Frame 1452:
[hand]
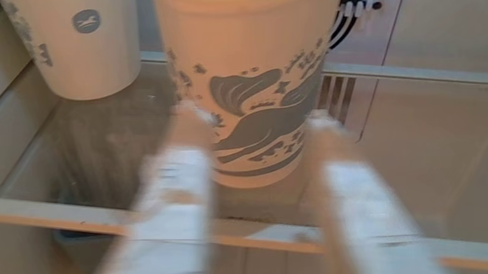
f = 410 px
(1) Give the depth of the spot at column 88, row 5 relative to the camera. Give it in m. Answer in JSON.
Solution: {"result_m": 0.23}
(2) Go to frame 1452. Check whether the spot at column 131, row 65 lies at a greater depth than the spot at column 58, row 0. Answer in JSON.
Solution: {"result": true}
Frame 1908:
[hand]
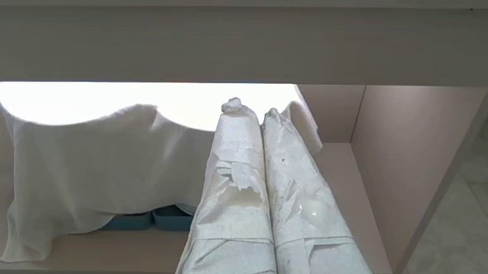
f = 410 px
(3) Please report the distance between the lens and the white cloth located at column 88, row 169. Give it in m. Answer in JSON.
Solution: {"result_m": 0.66}
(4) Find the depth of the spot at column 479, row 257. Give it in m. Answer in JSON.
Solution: {"result_m": 1.24}
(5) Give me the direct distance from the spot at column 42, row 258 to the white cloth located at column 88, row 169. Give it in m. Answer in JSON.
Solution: {"result_m": 0.20}
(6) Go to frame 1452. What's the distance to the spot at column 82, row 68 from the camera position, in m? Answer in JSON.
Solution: {"result_m": 0.26}
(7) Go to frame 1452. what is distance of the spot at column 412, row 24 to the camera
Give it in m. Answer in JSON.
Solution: {"result_m": 0.30}
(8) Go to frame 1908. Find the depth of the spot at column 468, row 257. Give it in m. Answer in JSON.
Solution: {"result_m": 1.24}
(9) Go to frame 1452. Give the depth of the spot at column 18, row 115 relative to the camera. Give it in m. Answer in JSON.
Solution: {"result_m": 0.30}
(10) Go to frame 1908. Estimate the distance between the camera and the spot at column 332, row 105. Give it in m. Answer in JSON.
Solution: {"result_m": 0.93}
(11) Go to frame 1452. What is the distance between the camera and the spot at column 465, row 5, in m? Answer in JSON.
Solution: {"result_m": 0.29}
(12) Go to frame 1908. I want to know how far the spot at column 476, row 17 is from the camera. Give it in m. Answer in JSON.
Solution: {"result_m": 0.41}
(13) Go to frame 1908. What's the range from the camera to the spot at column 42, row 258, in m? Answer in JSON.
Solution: {"result_m": 0.71}
